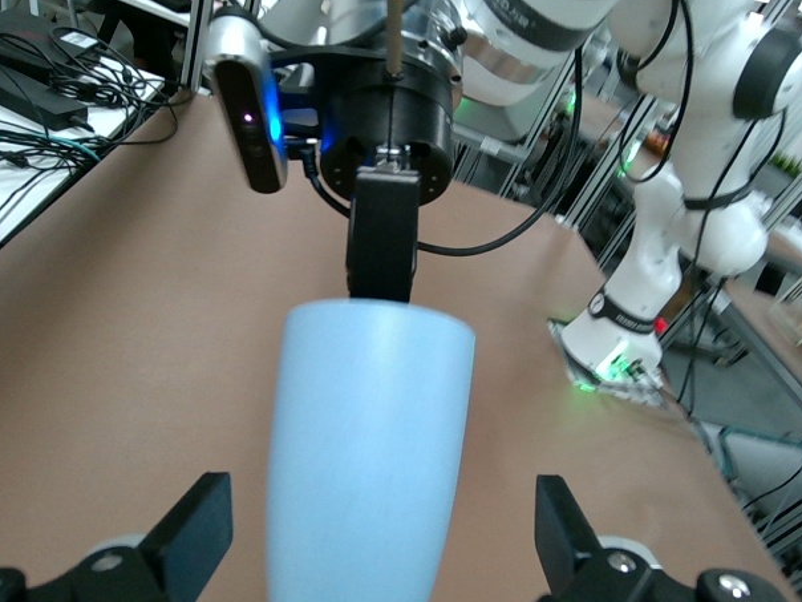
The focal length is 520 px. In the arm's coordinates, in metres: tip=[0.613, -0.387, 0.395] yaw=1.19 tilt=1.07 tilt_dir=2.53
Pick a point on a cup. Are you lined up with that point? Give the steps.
Cup: at (368, 457)
Spot straight below the gripper: (355, 533)
Error right in the picture ~ -0.001 m
Error up in the picture ~ 0.020 m
Picture right, in the arm's axes = (cos(yaw), sin(yaw)) = (cos(1.19), sin(1.19)) = (0.372, 0.928)
Picture up, in the arm's axes = (-sin(yaw), cos(yaw)) = (-0.928, 0.372)
Move = error right * picture right + error up * picture up = -0.001 * (0.372, 0.928) + 0.020 * (-0.928, 0.372) = (-0.019, 0.007) m
New position = tip + move = (0.613, -0.387) + (-0.019, 0.007) = (0.594, -0.380) m
Length of the move = sqrt((-0.019)**2 + 0.007**2) = 0.02025 m
Lined up (within 0.02 m)? 0.02025 >= 0.02, so no
